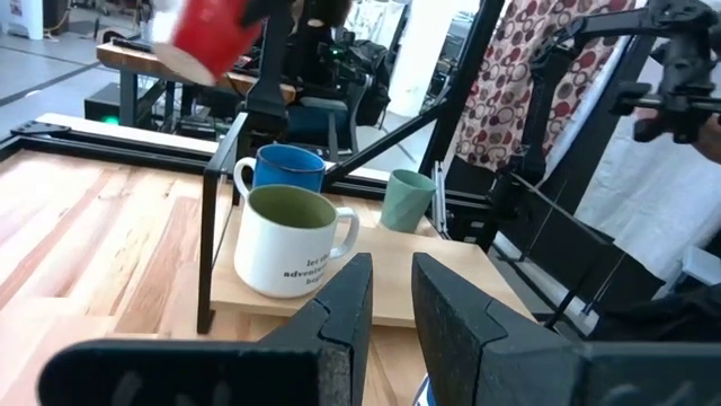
Operator: How far are the pincers' tips from the red mug at 201,40?
Robot: Approx. 0.303 m.
Operator: Relative to my fingertips, how far to the side is the blue mug at 299,173?
Robot: Left 0.086 m.
Operator: Is the gap between the fingertips and the lettered mug at 286,249 smaller than 0.1 m? Reply YES or NO.
Robot: NO.
Operator: The blue mug at 299,173 — how far ahead of the fingertips along the approach axis?
Robot: Approx. 0.318 m.
